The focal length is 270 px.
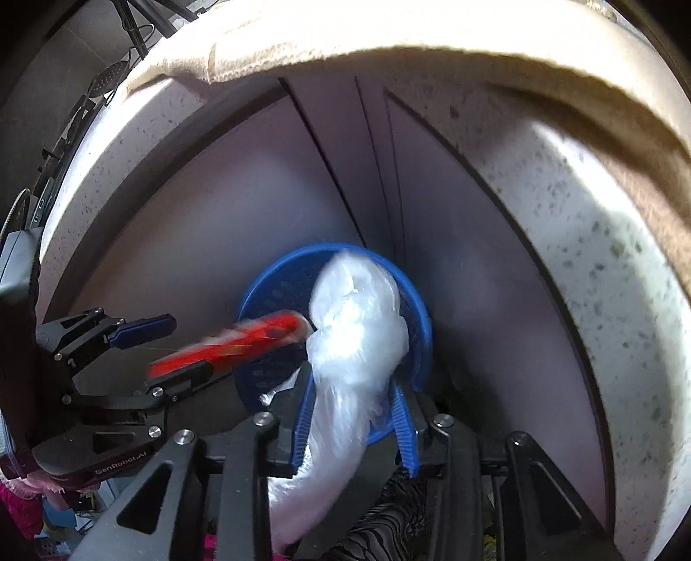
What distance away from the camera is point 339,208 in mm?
311

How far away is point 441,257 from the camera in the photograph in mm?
221

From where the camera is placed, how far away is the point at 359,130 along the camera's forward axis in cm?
20.9

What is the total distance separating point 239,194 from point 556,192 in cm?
24.0

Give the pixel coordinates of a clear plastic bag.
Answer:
[359,337]

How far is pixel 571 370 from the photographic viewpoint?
0.249ft

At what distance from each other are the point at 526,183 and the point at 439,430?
0.252 ft

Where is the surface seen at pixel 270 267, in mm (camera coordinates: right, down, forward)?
(-100, -38, 326)

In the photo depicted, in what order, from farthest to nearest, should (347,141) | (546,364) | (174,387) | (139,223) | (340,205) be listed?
1. (340,205)
2. (347,141)
3. (139,223)
4. (174,387)
5. (546,364)

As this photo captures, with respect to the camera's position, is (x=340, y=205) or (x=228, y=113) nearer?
(x=228, y=113)

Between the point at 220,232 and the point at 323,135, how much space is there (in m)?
0.141

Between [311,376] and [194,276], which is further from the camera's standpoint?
[194,276]

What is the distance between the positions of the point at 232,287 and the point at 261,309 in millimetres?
53

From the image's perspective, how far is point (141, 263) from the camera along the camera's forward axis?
0.695ft

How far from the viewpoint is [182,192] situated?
178 millimetres

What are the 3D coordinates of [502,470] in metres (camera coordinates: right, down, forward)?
(0.049, 0.055, 0.061)

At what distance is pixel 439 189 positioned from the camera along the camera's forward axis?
0.483ft

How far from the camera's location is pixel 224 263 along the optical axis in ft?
0.958
